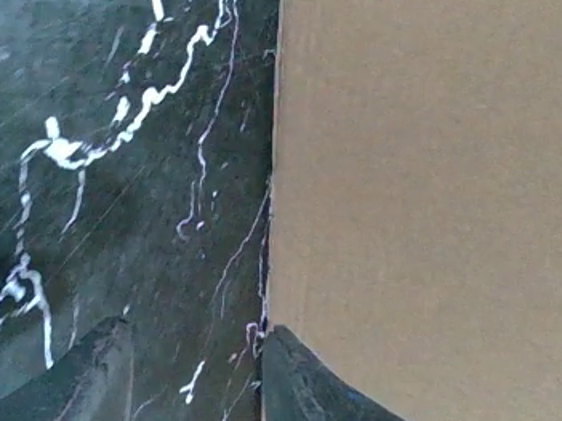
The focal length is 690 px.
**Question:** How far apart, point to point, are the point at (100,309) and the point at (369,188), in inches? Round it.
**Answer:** Roughly 3 in.

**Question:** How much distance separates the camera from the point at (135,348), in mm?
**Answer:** I'd say 181 mm.

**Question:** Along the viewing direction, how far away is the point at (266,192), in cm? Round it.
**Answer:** Around 20 cm.

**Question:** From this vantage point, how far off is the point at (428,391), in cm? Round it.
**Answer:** It's about 19 cm away.

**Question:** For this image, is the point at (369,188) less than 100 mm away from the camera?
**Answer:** Nope

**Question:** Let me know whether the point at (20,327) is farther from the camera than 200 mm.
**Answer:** Nope

